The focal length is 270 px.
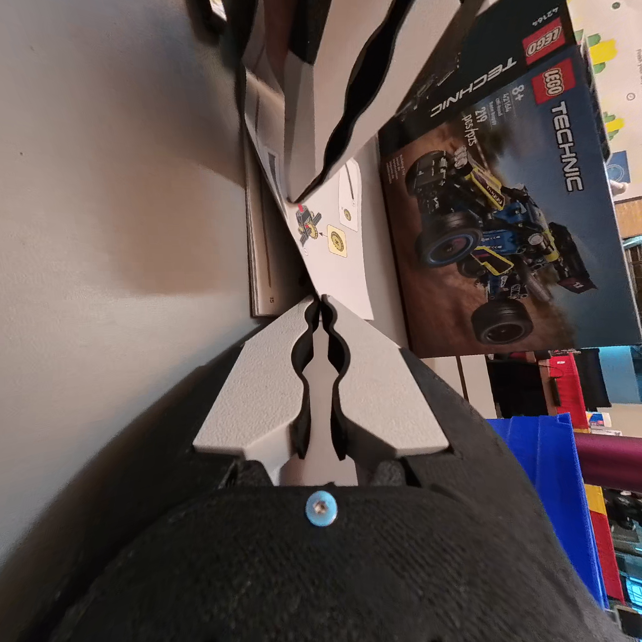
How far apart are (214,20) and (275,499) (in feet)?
0.65

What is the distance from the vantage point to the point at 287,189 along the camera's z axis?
14.7 centimetres

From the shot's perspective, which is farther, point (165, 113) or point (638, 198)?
point (638, 198)

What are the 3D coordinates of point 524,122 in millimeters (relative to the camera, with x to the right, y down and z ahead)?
(141, -137, 186)

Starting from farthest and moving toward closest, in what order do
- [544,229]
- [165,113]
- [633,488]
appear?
[633,488] > [544,229] > [165,113]

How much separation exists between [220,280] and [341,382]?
2.81 inches

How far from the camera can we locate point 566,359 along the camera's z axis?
4.855ft

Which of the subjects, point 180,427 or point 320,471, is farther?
point 320,471

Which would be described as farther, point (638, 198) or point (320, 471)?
point (638, 198)

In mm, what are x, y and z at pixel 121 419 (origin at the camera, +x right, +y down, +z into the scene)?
(-62, 31, 84)

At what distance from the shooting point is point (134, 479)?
0.188ft

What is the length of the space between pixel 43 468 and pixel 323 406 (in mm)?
112

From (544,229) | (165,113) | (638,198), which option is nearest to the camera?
(165,113)

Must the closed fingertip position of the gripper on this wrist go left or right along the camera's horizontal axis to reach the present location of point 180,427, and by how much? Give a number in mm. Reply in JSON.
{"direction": "left", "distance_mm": 35}

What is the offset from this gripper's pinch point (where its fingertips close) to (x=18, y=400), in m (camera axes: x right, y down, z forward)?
(-0.078, 0.035, -0.084)

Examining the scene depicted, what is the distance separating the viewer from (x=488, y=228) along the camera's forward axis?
203 millimetres

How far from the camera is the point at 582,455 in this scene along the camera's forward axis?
0.33 metres

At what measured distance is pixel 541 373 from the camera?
4.300ft

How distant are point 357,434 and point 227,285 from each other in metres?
0.08

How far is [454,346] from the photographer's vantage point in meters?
0.22

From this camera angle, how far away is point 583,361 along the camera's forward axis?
197.9cm

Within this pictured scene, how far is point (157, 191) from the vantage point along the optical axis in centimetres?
10.3

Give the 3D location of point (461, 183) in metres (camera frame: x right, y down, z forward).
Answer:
(0.112, -0.109, 0.213)

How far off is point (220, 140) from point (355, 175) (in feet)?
0.40

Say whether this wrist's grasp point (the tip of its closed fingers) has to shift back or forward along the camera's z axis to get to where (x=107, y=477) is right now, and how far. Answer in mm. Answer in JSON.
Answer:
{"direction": "back", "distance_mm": 73}

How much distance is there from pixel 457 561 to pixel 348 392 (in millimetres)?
41

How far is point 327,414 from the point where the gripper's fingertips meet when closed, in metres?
0.07
